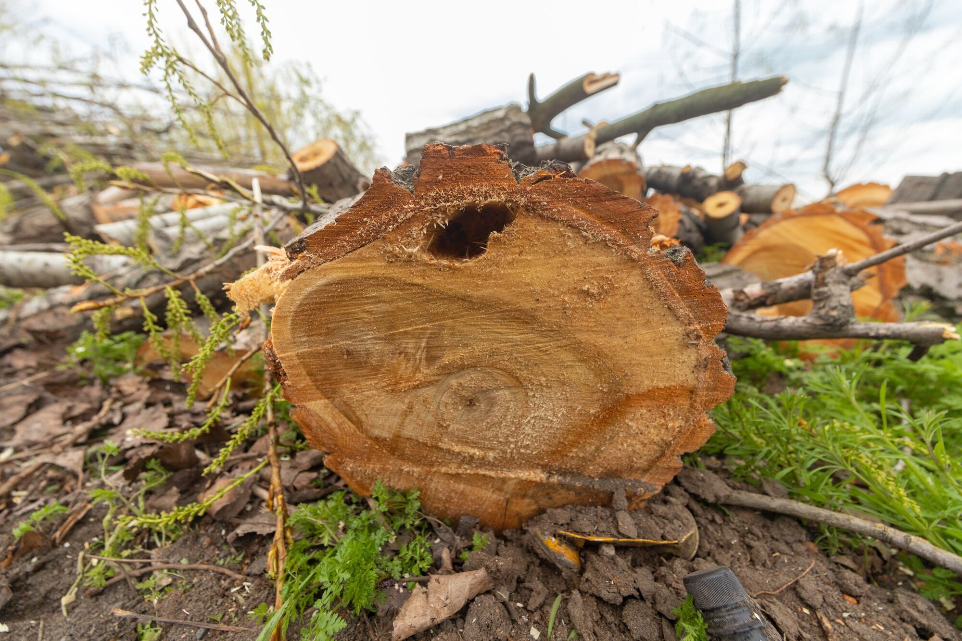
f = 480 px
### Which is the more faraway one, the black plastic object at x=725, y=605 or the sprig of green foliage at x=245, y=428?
the sprig of green foliage

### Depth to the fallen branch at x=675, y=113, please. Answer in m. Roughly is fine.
approx. 1.10 metres

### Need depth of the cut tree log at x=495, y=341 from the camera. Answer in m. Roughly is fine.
approx. 0.35 metres

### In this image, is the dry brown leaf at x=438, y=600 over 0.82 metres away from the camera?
no

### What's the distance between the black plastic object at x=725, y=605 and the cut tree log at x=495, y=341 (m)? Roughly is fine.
approx. 0.24 metres

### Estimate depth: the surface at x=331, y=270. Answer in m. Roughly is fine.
approx. 0.32 metres

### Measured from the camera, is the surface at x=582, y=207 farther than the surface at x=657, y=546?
no

